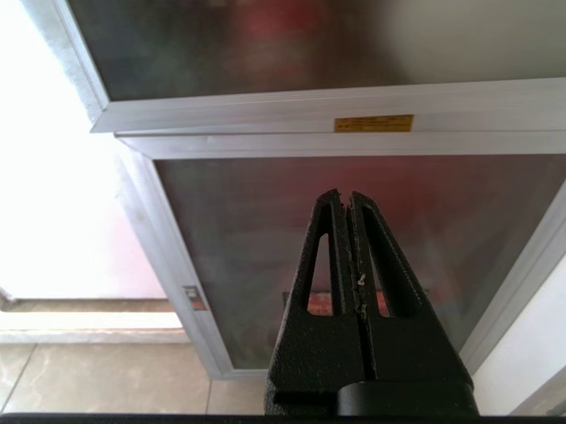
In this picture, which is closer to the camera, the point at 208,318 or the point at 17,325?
the point at 208,318

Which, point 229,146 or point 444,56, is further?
point 229,146

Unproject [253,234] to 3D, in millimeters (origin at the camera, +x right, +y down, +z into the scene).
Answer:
(-43, 34, 595)

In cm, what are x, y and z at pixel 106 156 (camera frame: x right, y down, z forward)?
(-22.4, -7.1, 50.7)

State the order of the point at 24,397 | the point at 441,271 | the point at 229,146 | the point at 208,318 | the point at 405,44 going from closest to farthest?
1. the point at 405,44
2. the point at 229,146
3. the point at 441,271
4. the point at 208,318
5. the point at 24,397

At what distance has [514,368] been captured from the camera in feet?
2.49

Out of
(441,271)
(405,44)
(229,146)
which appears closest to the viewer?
(405,44)

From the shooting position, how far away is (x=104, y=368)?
124.3 cm

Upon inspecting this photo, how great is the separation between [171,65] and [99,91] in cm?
9.3

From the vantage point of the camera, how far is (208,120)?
454mm

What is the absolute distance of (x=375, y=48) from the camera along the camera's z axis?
0.38m

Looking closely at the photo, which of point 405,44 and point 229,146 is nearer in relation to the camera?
point 405,44

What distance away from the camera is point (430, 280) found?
655 millimetres

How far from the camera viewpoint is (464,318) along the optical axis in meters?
0.74

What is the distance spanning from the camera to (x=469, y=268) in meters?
0.62

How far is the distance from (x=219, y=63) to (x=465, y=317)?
659 millimetres

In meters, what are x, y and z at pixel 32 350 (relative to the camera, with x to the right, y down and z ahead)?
(-0.808, 0.451, 1.300)

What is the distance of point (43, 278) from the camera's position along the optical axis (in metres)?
1.12

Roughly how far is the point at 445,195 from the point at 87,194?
746 millimetres

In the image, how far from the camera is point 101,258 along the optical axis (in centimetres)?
103.9

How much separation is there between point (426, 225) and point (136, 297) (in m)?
0.93

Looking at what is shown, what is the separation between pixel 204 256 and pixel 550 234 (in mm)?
545

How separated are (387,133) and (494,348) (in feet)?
2.19
